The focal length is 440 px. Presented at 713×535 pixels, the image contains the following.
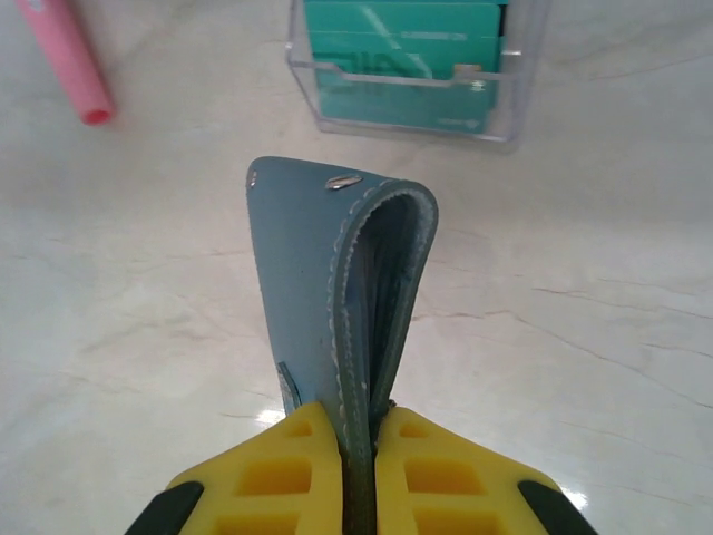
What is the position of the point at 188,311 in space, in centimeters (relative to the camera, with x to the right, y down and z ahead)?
(-10.3, 2.7, 27.7)

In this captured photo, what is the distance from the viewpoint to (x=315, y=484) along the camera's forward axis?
62mm

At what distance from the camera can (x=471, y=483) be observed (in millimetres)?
66

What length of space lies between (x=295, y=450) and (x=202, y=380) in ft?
0.731

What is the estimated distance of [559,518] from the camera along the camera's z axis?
5.4 cm

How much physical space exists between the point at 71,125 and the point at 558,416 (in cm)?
36.2

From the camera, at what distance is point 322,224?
80 mm

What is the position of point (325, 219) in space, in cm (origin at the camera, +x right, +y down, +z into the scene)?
(-0.5, -0.9, 7.9)

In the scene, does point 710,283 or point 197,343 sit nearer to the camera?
point 710,283

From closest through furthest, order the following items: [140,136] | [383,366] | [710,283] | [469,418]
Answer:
[383,366]
[710,283]
[469,418]
[140,136]

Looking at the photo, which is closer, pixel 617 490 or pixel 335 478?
pixel 335 478

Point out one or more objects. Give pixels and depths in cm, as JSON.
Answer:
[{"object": "holder", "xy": [316, 301], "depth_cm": 8.4}]

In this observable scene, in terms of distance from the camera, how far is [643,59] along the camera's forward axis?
188 mm

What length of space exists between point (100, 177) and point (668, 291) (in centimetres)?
34.1

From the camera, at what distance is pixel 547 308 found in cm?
20.3

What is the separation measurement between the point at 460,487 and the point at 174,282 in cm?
25.0

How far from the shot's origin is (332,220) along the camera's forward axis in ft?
0.254

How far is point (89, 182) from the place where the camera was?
1.009 ft
